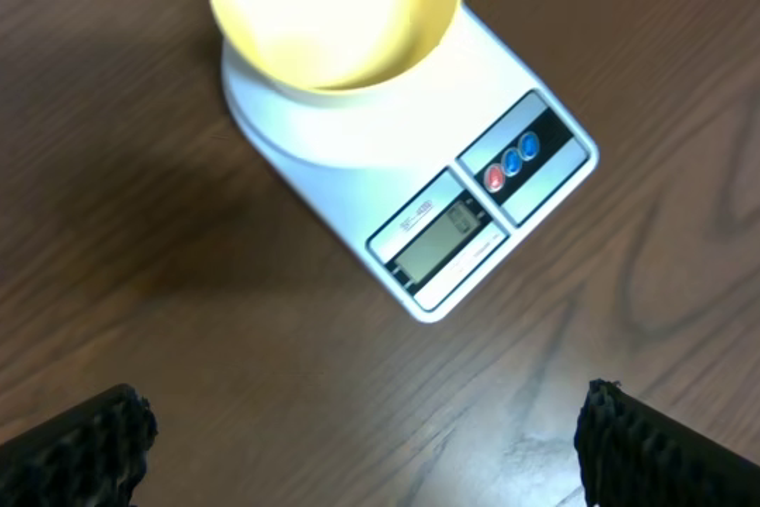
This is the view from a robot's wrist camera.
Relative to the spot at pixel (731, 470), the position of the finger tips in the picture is higher.
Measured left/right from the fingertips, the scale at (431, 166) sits 4 cm right.
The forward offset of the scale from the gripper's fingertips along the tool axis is 19 cm.
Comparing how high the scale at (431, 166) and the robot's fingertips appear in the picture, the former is higher.
